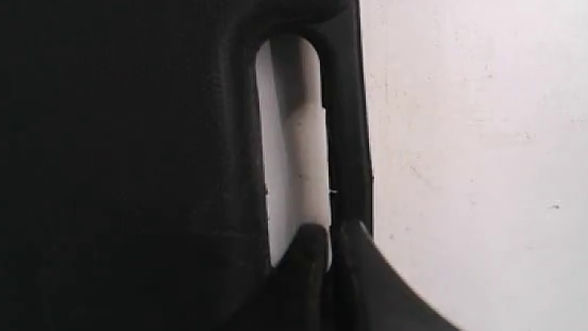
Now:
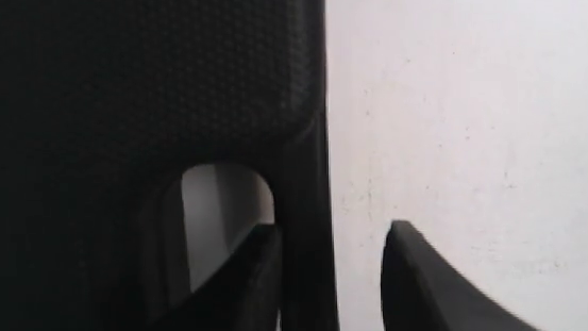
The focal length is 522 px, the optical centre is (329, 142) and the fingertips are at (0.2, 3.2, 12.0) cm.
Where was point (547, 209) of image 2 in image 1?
[519, 94]
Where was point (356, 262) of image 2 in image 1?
[379, 137]
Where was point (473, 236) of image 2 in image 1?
[464, 116]
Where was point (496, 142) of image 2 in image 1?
[478, 41]
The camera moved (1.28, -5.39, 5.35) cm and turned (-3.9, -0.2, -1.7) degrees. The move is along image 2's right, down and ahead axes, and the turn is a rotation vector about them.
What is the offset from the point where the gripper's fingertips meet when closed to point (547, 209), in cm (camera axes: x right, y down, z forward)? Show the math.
Match in image 1: (519, 94)
Lens distortion: small
Without the rotation = (519, 94) rotated by (3.9, 0.2, 1.7) degrees = (525, 64)
Parallax in y = 64 - 209 = -145 px
Pixels from centre = 64 - 142 = -78 px
Depth = (focal length × move down - pixels from centre × move ahead) / parallax = (522 × (-5.39) - (-78) × 5.35) / (-145) = (-2813.58 - (-417.3)) / (-145) = -2396.28 / (-145) = 16.5 cm
Right of the camera = (x - centre x) × depth / focal length = (547 - 329) × 16.5 / 522 = 6.9 cm
Down from the camera = (y - centre y) × depth / focal length = (209 - 142) × 16.5 / 522 = 2.1 cm
Offset = (right, down, depth) - fingertips = (6.9, 2.1, 16.5) - (0.2, 3.2, 12.0) = (6.7, -1.1, 4.5) cm
Would the fingertips close on that exact spot? no
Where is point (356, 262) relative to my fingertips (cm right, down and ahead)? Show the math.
Match in image 1: (379, 137)
Lens distortion: small
Without the rotation = (379, 137) rotated by (3.9, 0.2, 1.7) degrees = (382, 103)
Parallax in y = 103 - 262 = -159 px
Pixels from centre = 103 - 142 = -39 px
Depth = (focal length × move down - pixels from centre × move ahead) / parallax = (522 × (-5.39) - (-39) × 5.35) / (-159) = (-2813.58 - (-208.65)) / (-159) = -2604.93 / (-159) = 16.4 cm
Right of the camera = (x - centre x) × depth / focal length = (356 - 329) × 16.4 / 522 = 0.8 cm
Down from the camera = (y - centre y) × depth / focal length = (262 - 142) × 16.4 / 522 = 3.8 cm
Offset = (right, down, depth) - fingertips = (0.8, 3.8, 16.4) - (0.2, 3.2, 12.0) = (0.6, 0.6, 4.4) cm
Would the fingertips close on that exact spot? no
